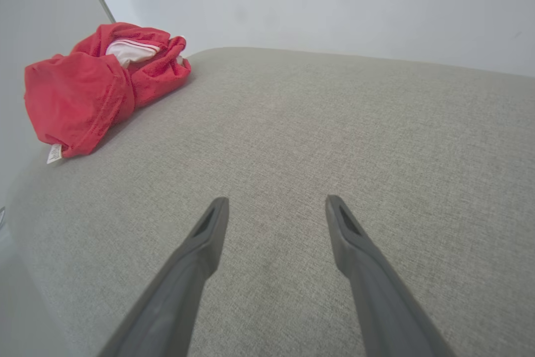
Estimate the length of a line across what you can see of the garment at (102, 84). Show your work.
True span ≈ 24.6 cm
Endpoints: (32, 124), (185, 39)
Span in the image = √((185 - 32)² + (124 - 39)²) = 175 px
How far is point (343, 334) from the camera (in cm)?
13.0
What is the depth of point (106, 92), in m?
0.296
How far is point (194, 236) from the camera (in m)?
0.087
